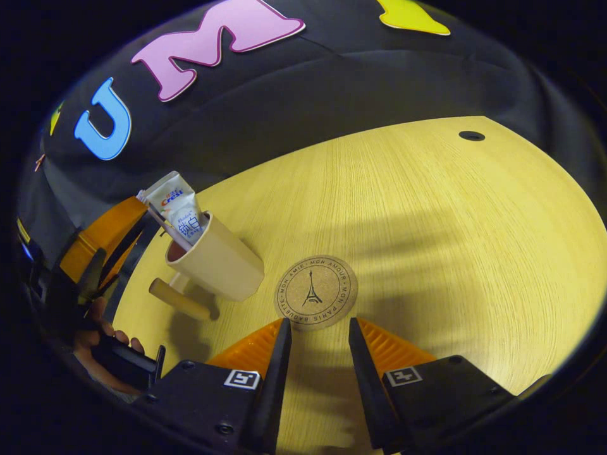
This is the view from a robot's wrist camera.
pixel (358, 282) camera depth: 17.9 cm
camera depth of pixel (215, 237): 19.2 cm
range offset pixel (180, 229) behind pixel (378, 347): 9.1 cm
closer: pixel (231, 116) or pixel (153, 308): Pixel (153, 308)
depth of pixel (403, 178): 25.3 cm
